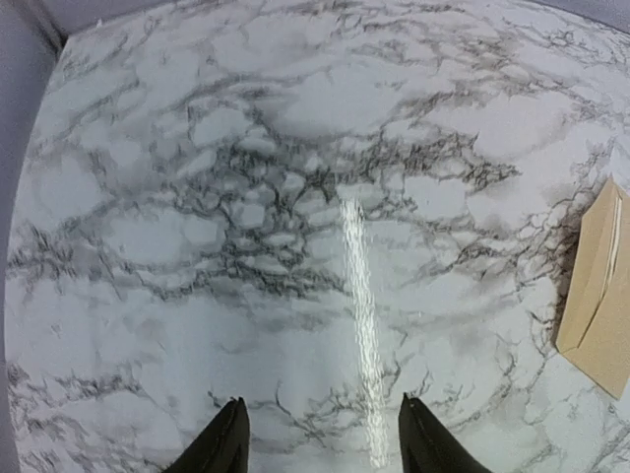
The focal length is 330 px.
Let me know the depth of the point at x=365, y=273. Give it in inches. approx. 10.0 inches
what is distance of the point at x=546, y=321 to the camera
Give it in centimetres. approx. 24.3 centimetres
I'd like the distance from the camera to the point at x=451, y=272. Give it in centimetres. approx. 25.5 centimetres
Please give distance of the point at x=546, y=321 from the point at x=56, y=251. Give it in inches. approx. 18.3 inches
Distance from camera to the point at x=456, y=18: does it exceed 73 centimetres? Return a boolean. false
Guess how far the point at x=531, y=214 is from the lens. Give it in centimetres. approx. 26.9 centimetres
